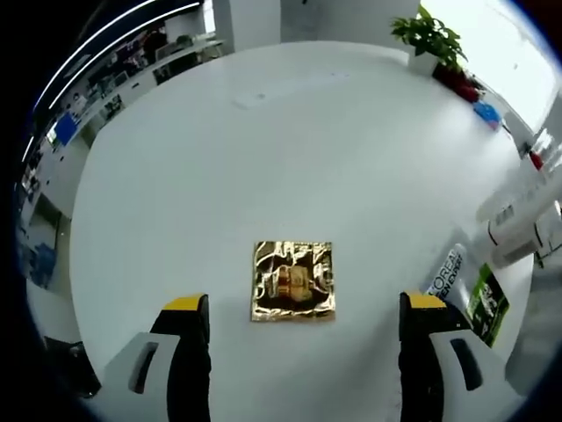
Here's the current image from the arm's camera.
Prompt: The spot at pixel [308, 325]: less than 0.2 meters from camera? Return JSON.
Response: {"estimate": true}

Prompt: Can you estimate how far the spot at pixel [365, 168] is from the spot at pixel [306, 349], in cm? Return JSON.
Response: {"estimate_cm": 18.5}

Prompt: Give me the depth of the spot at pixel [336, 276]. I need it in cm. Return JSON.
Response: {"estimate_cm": 13.9}

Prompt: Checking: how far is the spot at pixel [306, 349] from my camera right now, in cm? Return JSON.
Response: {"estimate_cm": 11.2}

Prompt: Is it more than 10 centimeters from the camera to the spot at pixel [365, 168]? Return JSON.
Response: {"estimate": true}

